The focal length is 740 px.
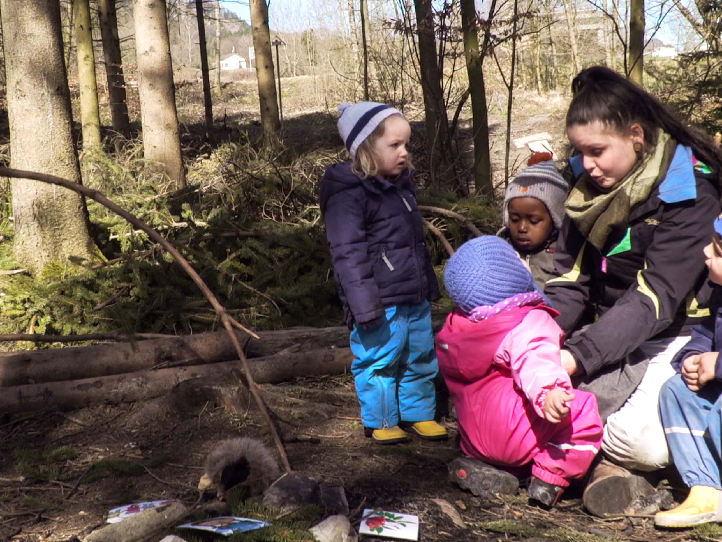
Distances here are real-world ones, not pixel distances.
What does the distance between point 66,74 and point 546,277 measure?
4614 mm

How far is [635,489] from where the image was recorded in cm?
285

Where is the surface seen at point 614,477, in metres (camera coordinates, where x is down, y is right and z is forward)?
(0.82, 1.00, 2.86)

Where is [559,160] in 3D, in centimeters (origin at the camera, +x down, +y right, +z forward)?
(-120, 215, 787)

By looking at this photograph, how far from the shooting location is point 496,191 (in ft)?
29.9

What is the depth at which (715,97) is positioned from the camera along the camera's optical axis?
9.38 metres

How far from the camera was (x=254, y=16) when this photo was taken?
41.1ft

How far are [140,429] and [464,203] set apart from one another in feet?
13.7

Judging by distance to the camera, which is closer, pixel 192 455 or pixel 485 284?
pixel 485 284

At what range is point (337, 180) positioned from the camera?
3.84 meters

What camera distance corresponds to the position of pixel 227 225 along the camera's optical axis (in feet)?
22.0

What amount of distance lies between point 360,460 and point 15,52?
15.0ft

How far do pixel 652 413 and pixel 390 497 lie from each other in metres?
1.12

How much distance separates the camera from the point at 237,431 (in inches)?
152

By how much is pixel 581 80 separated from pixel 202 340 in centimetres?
275

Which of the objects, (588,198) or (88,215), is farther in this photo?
(88,215)

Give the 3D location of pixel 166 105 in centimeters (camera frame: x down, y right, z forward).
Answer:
(-179, -209, 829)

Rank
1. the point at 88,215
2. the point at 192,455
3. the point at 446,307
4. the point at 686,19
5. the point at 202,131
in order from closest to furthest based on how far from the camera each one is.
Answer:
the point at 192,455, the point at 446,307, the point at 88,215, the point at 686,19, the point at 202,131

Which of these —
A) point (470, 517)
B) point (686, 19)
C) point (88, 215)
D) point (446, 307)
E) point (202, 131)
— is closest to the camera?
point (470, 517)

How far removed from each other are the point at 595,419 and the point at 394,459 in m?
1.04

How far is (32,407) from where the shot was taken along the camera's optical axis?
13.7ft

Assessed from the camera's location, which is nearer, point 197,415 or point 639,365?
point 639,365

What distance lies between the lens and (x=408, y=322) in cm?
393
